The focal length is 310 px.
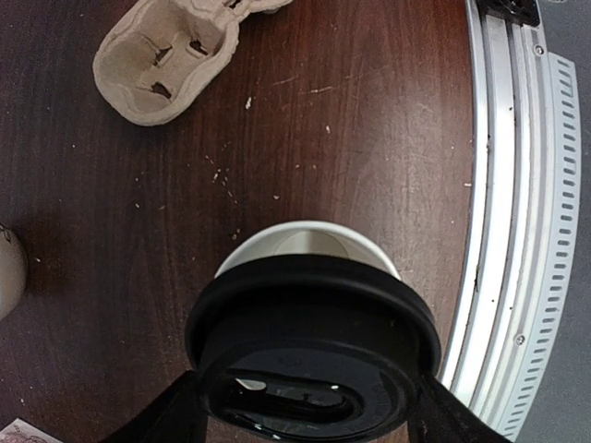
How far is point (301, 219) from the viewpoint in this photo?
0.232 meters

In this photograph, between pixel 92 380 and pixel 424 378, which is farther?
pixel 92 380

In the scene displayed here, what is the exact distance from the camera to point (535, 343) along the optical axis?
234mm

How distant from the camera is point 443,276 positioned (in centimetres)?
23.3

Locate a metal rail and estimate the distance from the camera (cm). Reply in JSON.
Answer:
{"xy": [517, 231], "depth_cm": 22.5}

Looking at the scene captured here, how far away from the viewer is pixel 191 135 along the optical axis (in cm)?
22.8

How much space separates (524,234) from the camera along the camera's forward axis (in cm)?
22.5

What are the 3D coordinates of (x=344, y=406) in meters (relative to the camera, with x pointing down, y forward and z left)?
(0.054, 0.085, -0.013)

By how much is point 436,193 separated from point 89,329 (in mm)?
346

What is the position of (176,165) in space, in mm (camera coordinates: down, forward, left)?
(-52, 231, 102)

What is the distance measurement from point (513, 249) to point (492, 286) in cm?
3.7

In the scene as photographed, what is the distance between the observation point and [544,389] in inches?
9.44

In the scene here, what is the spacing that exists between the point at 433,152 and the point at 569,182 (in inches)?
5.89

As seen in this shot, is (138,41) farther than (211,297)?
Yes

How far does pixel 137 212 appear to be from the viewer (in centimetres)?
23.6

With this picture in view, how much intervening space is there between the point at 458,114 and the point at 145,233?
0.905 ft

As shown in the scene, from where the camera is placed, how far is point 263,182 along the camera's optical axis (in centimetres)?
23.0

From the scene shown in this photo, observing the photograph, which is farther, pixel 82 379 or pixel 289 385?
pixel 82 379
